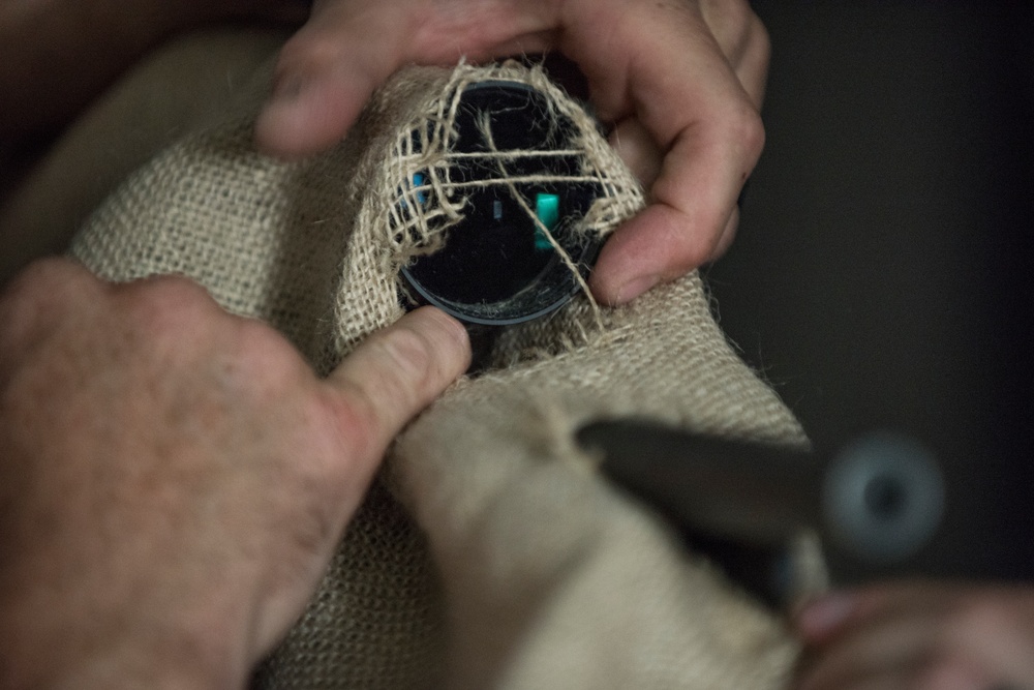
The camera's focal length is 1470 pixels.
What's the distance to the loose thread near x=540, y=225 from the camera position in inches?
About 15.7 inches
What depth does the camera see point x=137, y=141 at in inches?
About 21.1 inches
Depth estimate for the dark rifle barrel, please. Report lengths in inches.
About 11.4 inches
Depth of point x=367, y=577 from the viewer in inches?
About 15.4 inches
